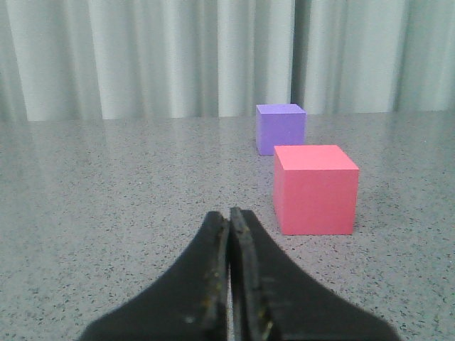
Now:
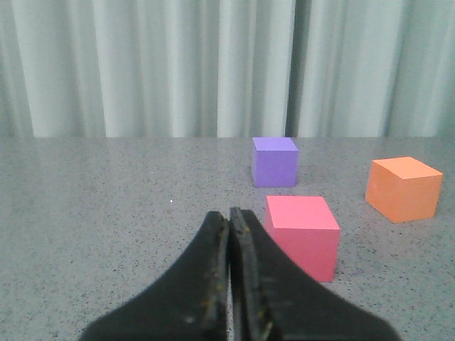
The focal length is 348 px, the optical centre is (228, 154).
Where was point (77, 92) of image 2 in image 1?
[72, 73]
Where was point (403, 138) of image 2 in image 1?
[414, 112]
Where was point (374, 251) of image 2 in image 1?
[396, 206]
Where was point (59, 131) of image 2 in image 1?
[53, 114]
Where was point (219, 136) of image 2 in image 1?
[220, 114]
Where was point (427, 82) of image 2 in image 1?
[437, 52]
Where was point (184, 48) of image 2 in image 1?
[181, 22]
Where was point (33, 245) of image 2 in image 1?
[18, 210]
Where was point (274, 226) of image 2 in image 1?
[285, 168]
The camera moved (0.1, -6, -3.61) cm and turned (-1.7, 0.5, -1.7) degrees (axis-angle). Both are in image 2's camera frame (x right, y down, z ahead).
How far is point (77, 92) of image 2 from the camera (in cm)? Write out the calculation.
Same point in image 1: (72, 73)
Lens distortion: small
With the camera's turn undone = (72, 73) rotated by (1.7, -0.5, 1.7) degrees = (70, 57)
Disparity in y = 57 - 92 = -35 px
Pixels from centre = 57 - 154 = -97 px
Depth = (focal length * move down - pixels from centre * move ahead) / disparity = (348 * (-6) - (-97) * (-3.61)) / (-35) = (-2088 - 350.17) / (-35) = -2438.17 / (-35) = 69.7 cm
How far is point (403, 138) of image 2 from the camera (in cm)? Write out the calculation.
Same point in image 1: (414, 112)
Lens distortion: small
With the camera's turn undone = (414, 112) rotated by (1.7, -0.5, 1.7) degrees = (412, 107)
Disparity in y = 107 - 138 = -31 px
Pixels from centre = 107 - 154 = -47 px
Depth = (focal length * move down - pixels from centre * move ahead) / disparity = (348 * (-6) - (-47) * (-3.61)) / (-31) = (-2088 - 169.67) / (-31) = -2257.67 / (-31) = 72.8 cm
